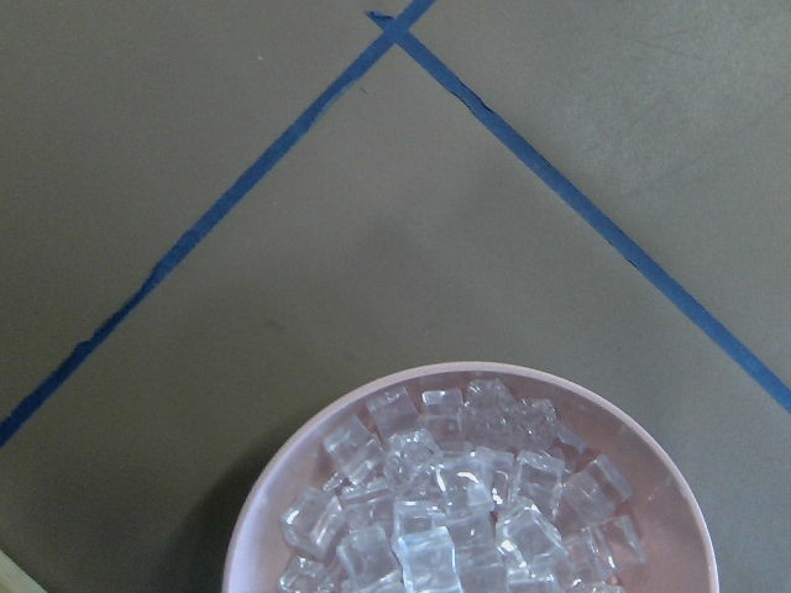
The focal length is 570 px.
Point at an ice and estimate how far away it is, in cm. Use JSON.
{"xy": [312, 524], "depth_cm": 28.0}
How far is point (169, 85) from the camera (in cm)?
33.2
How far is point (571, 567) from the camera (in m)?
0.27
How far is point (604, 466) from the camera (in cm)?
27.8
